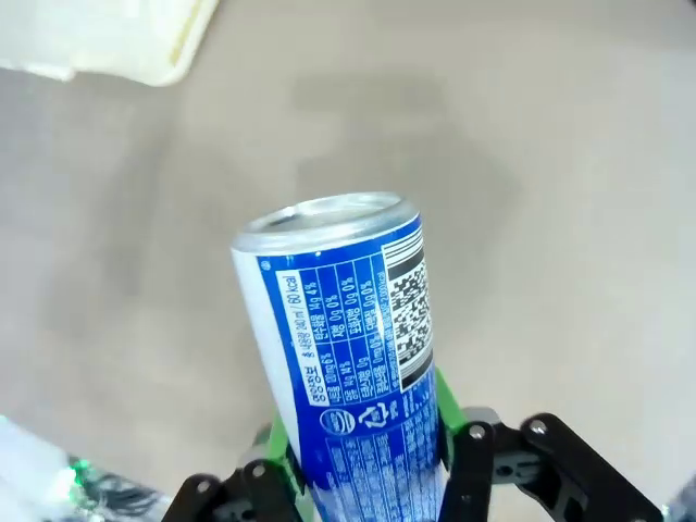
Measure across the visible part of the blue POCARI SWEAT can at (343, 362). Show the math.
True size ≈ 4.4 cm
Opposite edges: (266, 371), (432, 352)
Size in the image = sqrt((432 - 266)^2 + (371 - 352)^2) = 167 px
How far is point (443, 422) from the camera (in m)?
0.113
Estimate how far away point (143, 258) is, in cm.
22.3
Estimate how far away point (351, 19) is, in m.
0.167
